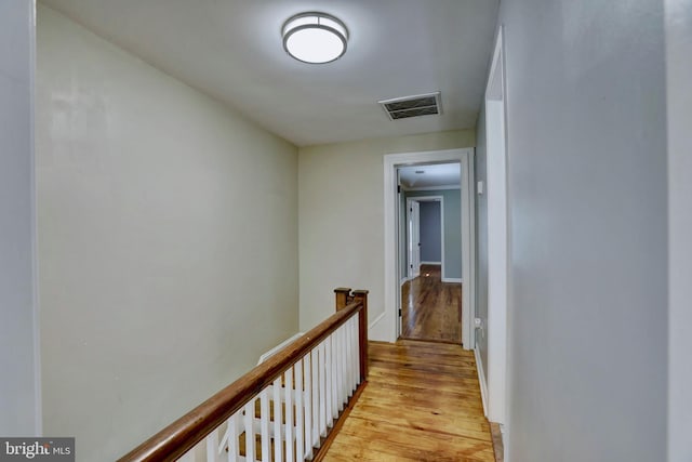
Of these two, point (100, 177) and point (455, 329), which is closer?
point (100, 177)

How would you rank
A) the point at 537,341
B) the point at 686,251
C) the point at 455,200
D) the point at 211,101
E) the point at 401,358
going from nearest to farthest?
the point at 686,251
the point at 537,341
the point at 211,101
the point at 401,358
the point at 455,200

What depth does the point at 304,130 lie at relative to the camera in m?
3.17

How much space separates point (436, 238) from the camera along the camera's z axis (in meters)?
9.73

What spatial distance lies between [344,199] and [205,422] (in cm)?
287

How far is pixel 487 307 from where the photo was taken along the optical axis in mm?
2168

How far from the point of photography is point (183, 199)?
7.07 ft

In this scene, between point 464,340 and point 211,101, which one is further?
point 464,340

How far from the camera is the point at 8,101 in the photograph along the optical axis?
43 cm

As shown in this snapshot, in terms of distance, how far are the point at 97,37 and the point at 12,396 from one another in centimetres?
197

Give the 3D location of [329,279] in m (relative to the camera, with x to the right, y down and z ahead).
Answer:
(-0.21, 0.60, 3.66)

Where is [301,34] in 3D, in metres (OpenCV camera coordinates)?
(-0.23, -1.02, 1.54)

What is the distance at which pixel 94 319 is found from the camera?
1587 millimetres

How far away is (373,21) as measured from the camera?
1531 millimetres

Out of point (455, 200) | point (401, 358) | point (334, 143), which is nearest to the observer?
point (401, 358)

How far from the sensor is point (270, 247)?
321 cm

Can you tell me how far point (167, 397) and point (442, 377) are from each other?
7.00ft

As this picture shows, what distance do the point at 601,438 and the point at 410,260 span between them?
24.3 ft

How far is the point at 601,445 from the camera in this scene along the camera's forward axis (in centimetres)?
49

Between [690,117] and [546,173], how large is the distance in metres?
0.52

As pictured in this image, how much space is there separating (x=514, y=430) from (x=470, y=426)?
89 centimetres

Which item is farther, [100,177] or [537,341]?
[100,177]

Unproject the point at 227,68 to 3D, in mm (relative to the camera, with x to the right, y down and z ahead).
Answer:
(-787, -1078, 1968)
